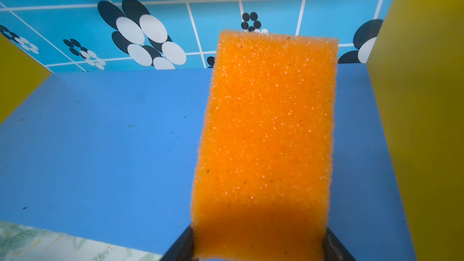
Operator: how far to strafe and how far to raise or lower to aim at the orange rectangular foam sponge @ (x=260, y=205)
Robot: The move is 4 mm right and 23 mm up.
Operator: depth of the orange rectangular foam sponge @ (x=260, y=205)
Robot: Close to 81 mm.
